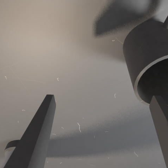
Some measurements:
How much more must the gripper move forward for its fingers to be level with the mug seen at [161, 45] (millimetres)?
31 mm.
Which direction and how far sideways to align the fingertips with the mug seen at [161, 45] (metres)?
0.052 m to the right.
